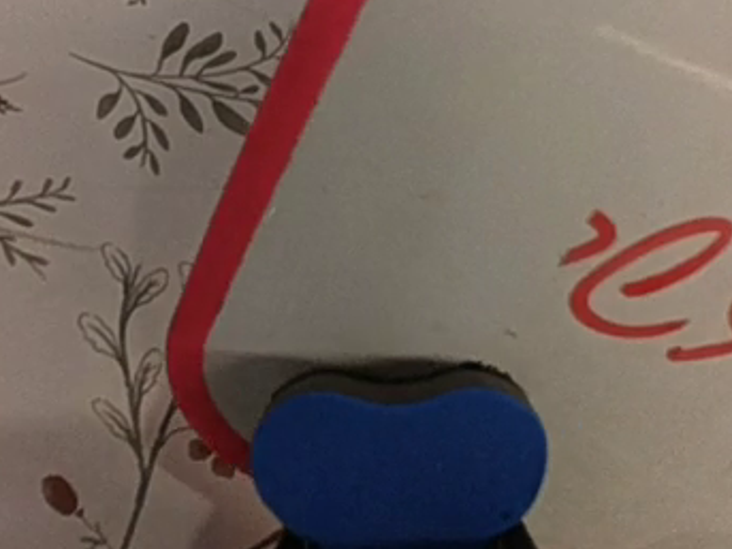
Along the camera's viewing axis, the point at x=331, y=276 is 0.099 m out.
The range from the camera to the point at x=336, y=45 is 0.082 m.
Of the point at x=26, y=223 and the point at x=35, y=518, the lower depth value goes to the point at x=35, y=518.
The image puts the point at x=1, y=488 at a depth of 0.121 m.
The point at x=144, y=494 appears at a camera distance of 0.131 m.
